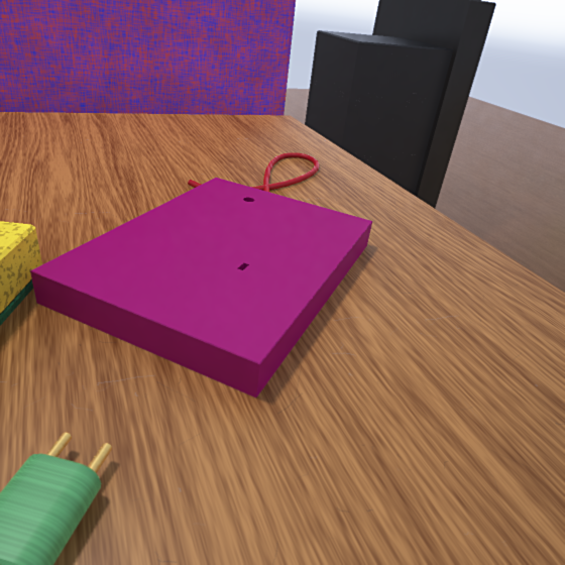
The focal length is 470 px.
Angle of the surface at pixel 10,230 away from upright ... 90°
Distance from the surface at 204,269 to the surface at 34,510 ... 16.7 centimetres
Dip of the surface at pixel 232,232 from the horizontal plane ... 0°
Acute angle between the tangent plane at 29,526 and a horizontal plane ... 1°
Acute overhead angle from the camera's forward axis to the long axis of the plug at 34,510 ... 8°
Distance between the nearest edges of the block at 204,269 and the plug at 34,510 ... 6.5 centimetres
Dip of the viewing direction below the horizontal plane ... 32°
